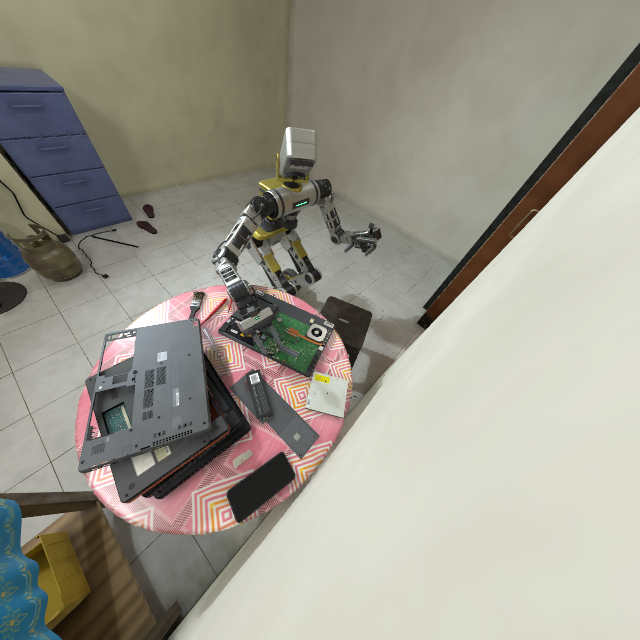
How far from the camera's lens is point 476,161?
208.1cm

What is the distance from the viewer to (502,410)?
0.112 meters

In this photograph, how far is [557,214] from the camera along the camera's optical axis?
359 millimetres

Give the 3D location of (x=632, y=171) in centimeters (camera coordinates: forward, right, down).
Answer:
(20.4, 28.5, -13.5)

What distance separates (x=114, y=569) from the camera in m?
0.793

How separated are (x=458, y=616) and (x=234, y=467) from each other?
67.7 cm

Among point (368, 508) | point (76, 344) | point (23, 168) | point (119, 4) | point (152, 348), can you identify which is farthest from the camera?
point (119, 4)

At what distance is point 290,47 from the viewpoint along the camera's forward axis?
2.646 m

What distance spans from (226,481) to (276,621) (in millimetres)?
516

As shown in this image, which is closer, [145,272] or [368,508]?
[368,508]

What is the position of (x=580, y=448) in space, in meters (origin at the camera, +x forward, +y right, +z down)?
(0.067, 0.078, 0.038)

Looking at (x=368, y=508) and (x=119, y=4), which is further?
(x=119, y=4)

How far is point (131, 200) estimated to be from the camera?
7.863 ft

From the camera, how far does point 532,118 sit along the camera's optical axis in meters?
1.738

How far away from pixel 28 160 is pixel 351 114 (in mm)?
2884

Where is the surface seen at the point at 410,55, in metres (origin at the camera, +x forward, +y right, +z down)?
(2.007, 0.810, -2.368)

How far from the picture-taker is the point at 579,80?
1.524m

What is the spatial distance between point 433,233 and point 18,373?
11.866 feet

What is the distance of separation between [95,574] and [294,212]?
64.50 inches

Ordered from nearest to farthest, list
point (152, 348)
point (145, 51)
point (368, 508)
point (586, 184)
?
point (368, 508) → point (586, 184) → point (152, 348) → point (145, 51)

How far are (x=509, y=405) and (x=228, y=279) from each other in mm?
794

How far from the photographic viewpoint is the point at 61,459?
1.091 m

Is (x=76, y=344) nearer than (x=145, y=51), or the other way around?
(x=76, y=344)
